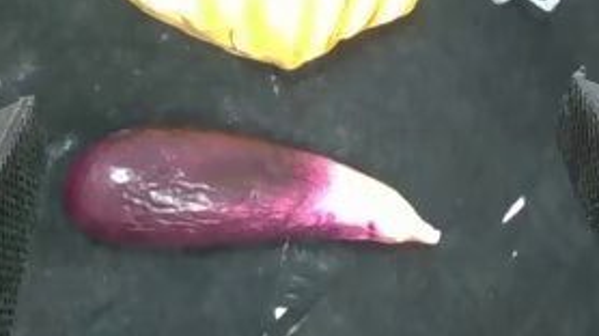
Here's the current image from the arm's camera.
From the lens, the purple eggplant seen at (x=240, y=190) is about 26.5 cm away.
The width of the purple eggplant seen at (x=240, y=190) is 4.0 cm.
